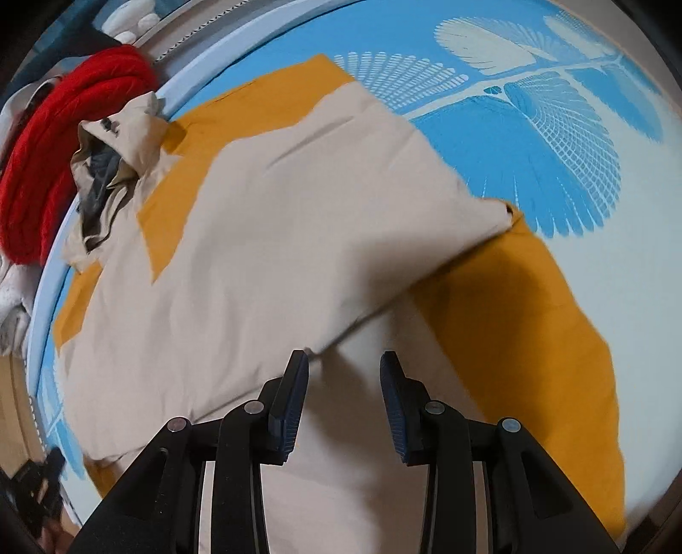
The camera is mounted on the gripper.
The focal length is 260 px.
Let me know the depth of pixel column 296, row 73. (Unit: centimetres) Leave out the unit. 20.3
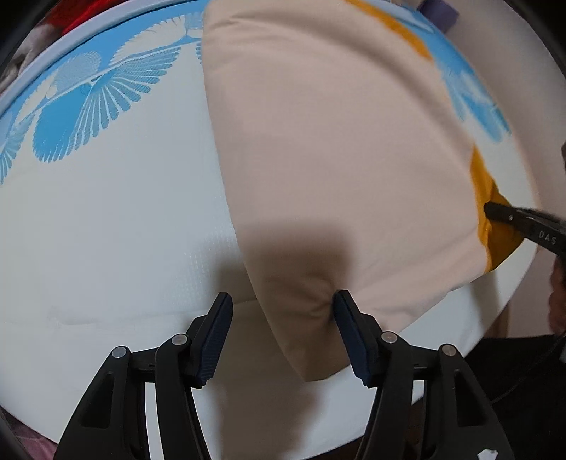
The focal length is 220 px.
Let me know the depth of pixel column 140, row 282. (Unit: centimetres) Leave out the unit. 13.5
